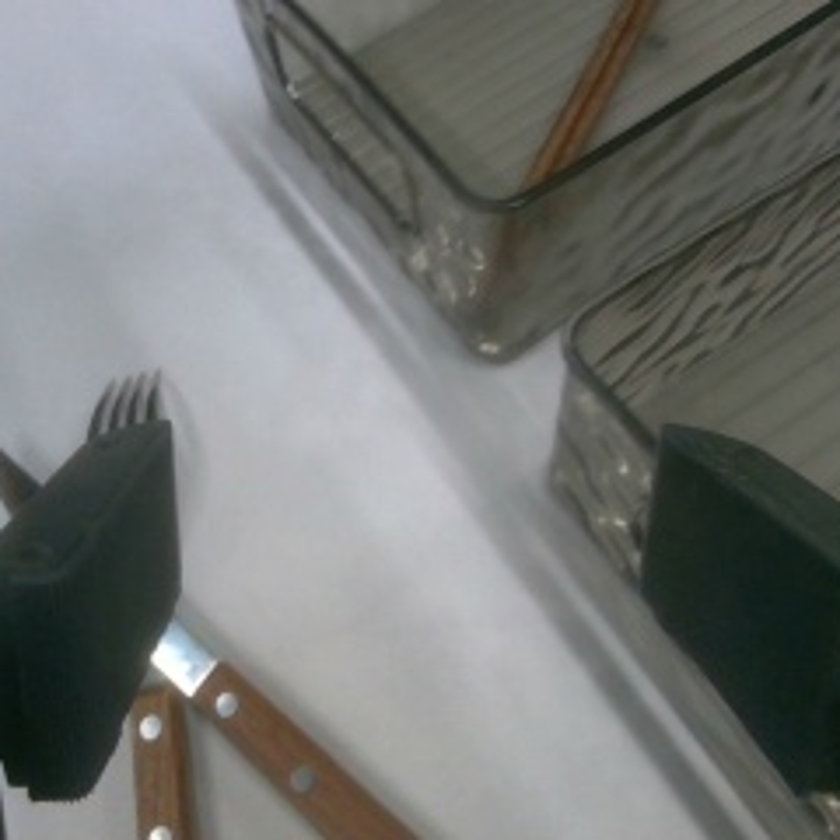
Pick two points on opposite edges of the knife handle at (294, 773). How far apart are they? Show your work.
Actual size: about 1.4 cm
Endpoints: (280, 789), (320, 745)
Size in the image = sqrt((320 - 280)^2 + (789 - 745)^2) = 59 px
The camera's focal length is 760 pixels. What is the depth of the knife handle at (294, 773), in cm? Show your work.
Distance from the camera = focal length * actual size / size in the image = 760 * 1.4 / 59 = 18.0 cm
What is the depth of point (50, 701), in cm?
6.7
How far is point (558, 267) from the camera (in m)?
0.204
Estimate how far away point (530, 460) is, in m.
0.224
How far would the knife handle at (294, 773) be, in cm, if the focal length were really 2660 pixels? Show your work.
Distance from the camera = focal length * actual size / size in the image = 2660 * 1.4 / 59 = 63.1 cm
